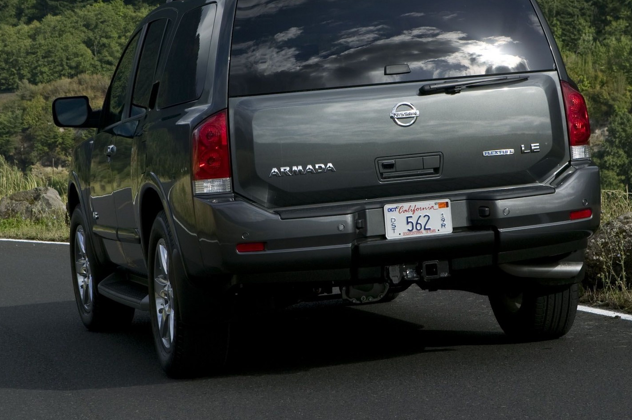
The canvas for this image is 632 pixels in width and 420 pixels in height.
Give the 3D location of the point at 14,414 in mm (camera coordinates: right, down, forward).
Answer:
(-1533, 1038, 6473)

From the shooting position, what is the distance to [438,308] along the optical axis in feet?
31.1

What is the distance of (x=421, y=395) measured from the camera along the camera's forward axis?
249 inches

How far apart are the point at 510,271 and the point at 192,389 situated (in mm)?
1833

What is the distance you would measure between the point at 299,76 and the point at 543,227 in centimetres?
151

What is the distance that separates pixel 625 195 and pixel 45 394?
6796 millimetres

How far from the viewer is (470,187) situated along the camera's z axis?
659cm

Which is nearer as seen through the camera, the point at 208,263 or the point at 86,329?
the point at 208,263

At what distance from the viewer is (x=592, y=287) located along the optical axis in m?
9.69

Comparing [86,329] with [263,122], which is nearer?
[263,122]

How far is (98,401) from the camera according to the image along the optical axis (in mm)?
6707

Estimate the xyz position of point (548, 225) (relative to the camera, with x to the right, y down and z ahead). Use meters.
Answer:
(1.23, 0.08, 6.68)

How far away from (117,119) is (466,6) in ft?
9.41

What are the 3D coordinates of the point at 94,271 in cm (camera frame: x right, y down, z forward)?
(-162, 45, 927)

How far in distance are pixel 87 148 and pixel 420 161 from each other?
3511 millimetres

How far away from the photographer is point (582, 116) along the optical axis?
22.5 feet

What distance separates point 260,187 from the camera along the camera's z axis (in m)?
6.39

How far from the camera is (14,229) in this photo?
801 inches

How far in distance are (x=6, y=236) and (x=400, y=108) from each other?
557 inches

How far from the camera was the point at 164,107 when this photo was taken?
24.2 ft

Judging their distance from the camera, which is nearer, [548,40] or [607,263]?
[548,40]
